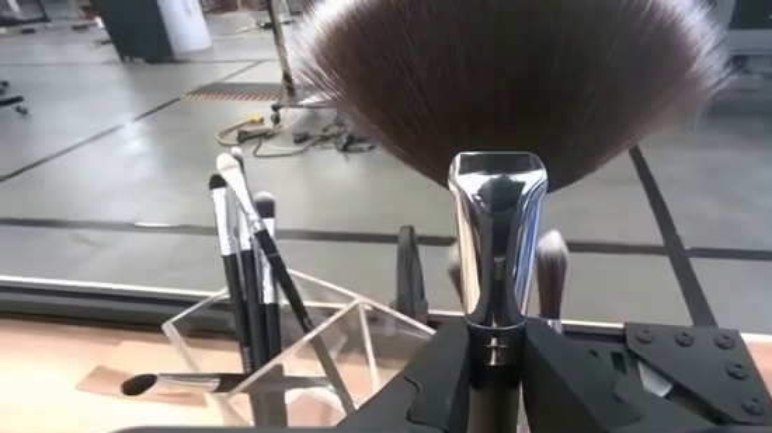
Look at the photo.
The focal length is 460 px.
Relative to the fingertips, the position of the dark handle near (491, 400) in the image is lower.
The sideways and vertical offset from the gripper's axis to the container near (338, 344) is 5.7 cm to the left and 4.5 cm down.
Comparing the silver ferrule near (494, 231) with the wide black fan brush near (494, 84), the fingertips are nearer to the silver ferrule.
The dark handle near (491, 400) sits 1.8 cm from the gripper's fingertips.
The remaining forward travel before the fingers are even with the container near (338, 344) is 6.7 cm.
